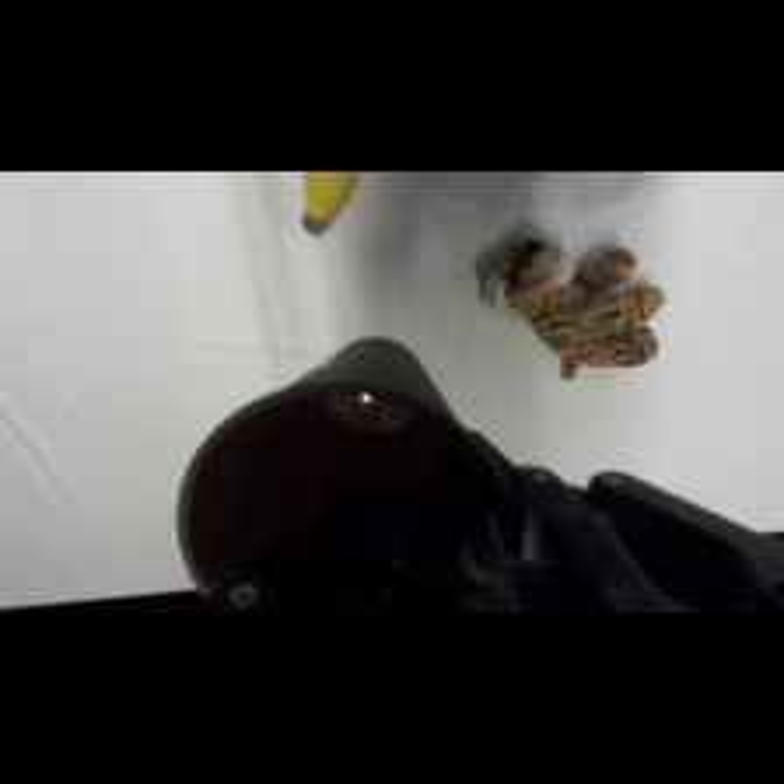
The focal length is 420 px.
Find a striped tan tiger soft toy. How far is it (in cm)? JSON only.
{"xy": [586, 323], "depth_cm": 31.2}
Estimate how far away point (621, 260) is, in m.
0.325
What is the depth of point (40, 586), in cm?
53.0
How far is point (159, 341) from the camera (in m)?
0.401
